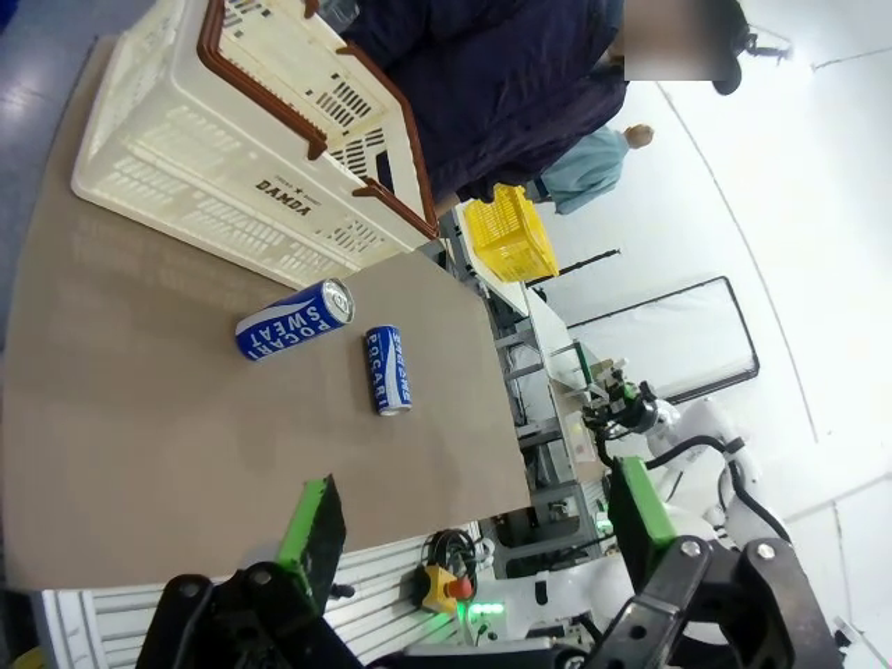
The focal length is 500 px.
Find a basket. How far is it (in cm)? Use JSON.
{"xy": [227, 103], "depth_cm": 33.7}
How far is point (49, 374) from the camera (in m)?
0.31
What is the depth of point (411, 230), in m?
0.58
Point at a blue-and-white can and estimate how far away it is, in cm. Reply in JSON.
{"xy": [392, 396], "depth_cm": 73.6}
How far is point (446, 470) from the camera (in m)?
0.90
